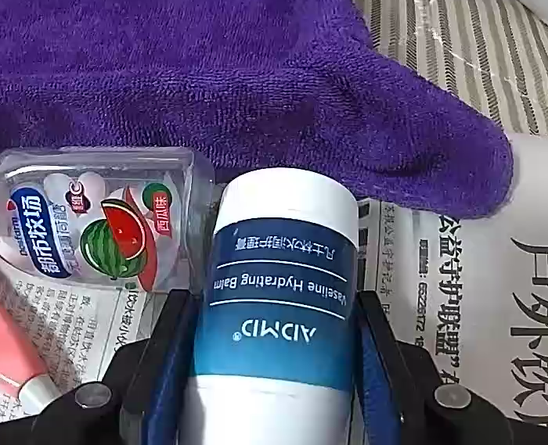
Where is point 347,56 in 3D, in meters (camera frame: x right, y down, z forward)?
(0.019, -0.042, 0.115)

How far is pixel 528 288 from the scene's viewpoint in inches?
4.87

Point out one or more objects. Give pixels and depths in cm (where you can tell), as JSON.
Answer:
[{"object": "white-and-blue balm tube", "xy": [275, 340], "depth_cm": 8.9}, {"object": "clear bottle", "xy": [82, 223]}]

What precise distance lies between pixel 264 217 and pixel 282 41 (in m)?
0.094

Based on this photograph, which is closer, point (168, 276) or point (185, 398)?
point (185, 398)

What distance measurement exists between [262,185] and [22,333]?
0.077 m

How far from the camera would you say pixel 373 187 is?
13.7cm

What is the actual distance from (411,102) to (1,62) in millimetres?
166

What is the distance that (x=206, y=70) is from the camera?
12.1cm

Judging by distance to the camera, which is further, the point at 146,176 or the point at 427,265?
the point at 427,265

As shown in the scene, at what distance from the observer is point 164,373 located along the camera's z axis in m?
0.082

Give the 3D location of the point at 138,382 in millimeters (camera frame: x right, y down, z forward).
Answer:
(-23, 28, 78)

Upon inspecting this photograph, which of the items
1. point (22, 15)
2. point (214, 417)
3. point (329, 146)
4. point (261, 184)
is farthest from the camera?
point (22, 15)

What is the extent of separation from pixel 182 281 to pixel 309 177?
3.9cm

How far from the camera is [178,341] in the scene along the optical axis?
92mm

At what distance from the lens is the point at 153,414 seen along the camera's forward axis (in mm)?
72

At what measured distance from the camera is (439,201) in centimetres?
13.4

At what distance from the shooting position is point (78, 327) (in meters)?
0.124
